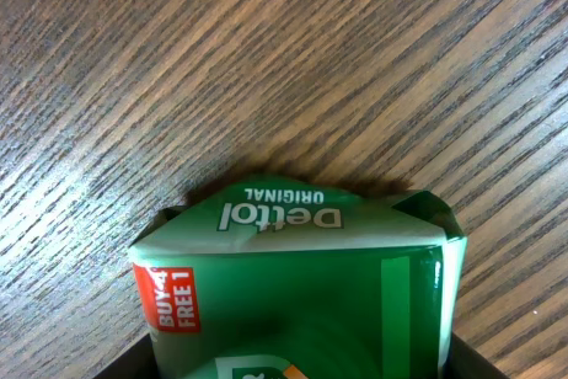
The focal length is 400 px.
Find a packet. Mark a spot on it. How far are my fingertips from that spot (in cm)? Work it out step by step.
Where the fingertips would meet: at (310, 330), depth: about 9.5 cm
Packet: at (296, 275), depth: about 6.1 cm
Forward = object depth - fingertip depth = 6.1 - 9.5 = -3.4 cm
Right of the fingertips: about -0.2 cm
Down from the fingertips: about -2.1 cm
Total distance = sqrt(forward^2 + right^2 + down^2) = sqrt((-3.4)^2 + (-0.2)^2 + (-2.1)^2) = 4.0 cm
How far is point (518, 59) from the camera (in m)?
0.075
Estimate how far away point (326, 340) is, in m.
0.064
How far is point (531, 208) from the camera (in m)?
0.084
